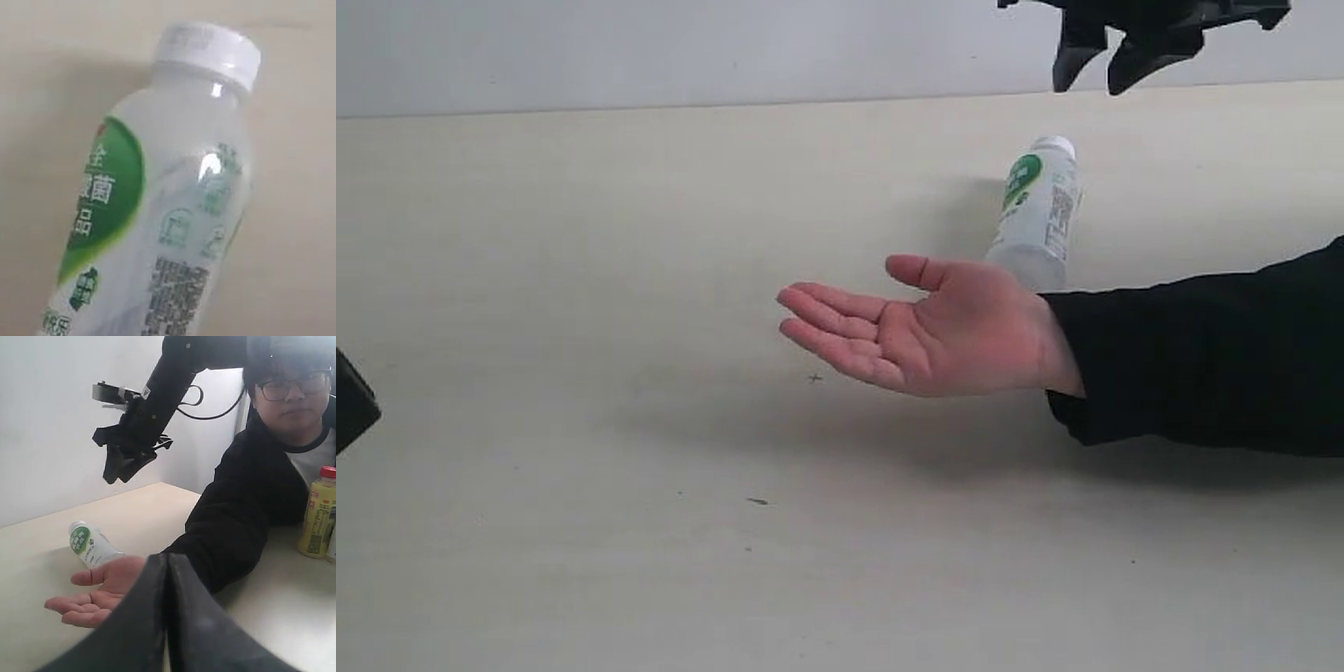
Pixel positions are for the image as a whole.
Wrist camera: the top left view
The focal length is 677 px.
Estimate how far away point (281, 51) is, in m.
0.312
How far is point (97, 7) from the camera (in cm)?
32.5
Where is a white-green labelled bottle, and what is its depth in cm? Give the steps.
Location: (139, 274)
Endpoints: (69, 234), (213, 282)
Size in the image = √((213 - 69)² + (282 - 234)²) = 152 px
True size ≈ 5.7 cm
Depth = focal length × true size / size in the image = 677 × 5.7 / 152 = 25.4 cm
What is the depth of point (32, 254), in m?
0.316
